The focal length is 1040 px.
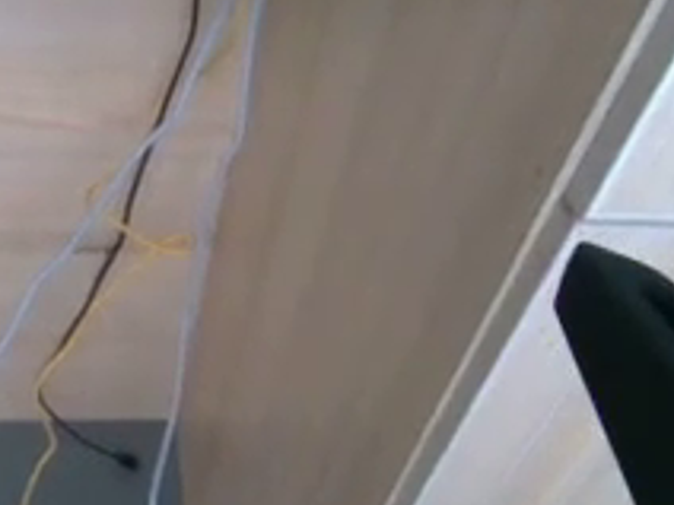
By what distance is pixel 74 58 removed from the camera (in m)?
0.931

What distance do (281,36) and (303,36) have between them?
0.057 meters

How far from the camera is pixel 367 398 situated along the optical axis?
665 mm

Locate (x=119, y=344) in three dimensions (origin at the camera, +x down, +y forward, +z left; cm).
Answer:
(10.6, 120.0, 24.8)

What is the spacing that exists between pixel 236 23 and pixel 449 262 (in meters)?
0.418

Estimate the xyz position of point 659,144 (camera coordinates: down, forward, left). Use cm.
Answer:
(-3.9, 43.7, -11.6)

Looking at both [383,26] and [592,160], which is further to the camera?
[383,26]

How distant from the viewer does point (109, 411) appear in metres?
1.276

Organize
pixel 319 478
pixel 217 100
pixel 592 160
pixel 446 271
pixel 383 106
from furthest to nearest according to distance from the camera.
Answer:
pixel 217 100
pixel 319 478
pixel 383 106
pixel 446 271
pixel 592 160

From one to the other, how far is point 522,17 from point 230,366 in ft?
1.919

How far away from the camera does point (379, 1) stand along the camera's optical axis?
0.663m

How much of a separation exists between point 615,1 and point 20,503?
96.1 cm

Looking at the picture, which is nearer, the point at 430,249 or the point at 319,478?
the point at 430,249

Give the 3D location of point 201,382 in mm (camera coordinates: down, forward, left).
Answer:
(140, 1129, 143)

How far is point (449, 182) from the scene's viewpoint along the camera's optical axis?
0.563 meters

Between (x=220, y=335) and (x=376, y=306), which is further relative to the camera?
(x=220, y=335)

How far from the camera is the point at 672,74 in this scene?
414mm

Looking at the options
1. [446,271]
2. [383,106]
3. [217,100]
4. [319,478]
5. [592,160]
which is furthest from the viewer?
[217,100]

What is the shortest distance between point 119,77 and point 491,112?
1.688ft

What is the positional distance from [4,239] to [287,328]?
379 millimetres

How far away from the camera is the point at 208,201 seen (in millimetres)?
1066

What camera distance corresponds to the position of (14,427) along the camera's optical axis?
1.244 metres

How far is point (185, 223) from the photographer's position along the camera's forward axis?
1.083 m
